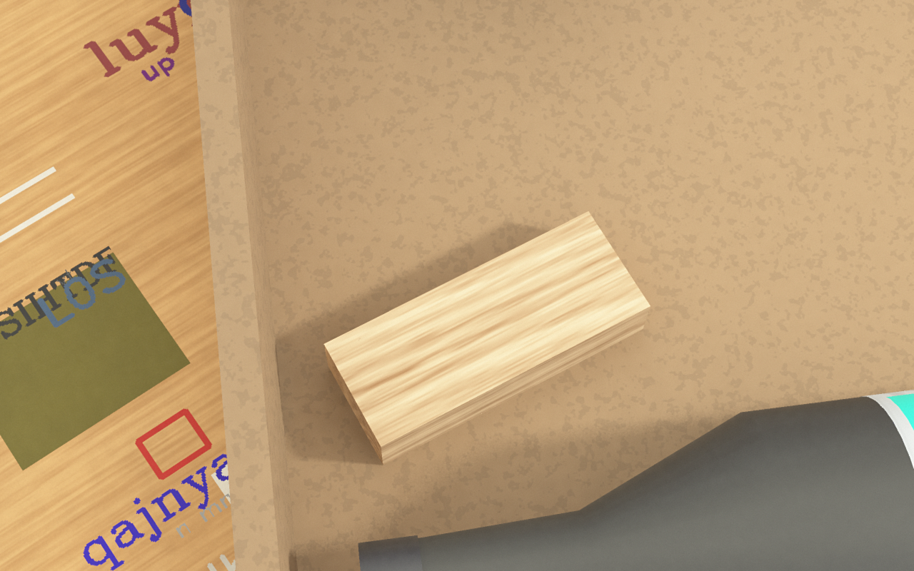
The block at (485,336) sits deeper in the scene than the surface at (788,521), by 80 millimeters.
The camera sees the surface at (392,420) at a depth of 472 millimeters.
Measured in 3D, the distance from the surface at (273,347) to the block at (485,336) is 68 millimeters.
The distance from the camera to the surface at (549,458) is 488 millimeters.
Measured point to point, the surface at (788,521) and the surface at (625,395) are 103 millimeters apart.
The 3D distance between the surface at (652,123) and the surface at (132,370) comes to 199 millimeters.
Between the surface at (392,420) and the surface at (549,458), the distance is 54 millimeters.
Measured from the camera, the surface at (625,395) is 497 millimeters away.
